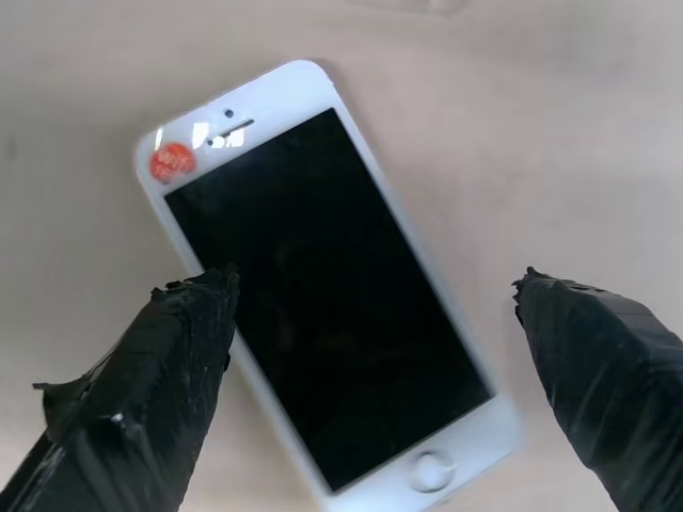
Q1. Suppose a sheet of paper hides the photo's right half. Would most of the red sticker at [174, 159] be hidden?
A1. No.

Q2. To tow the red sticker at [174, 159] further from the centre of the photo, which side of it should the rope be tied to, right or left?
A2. Left.

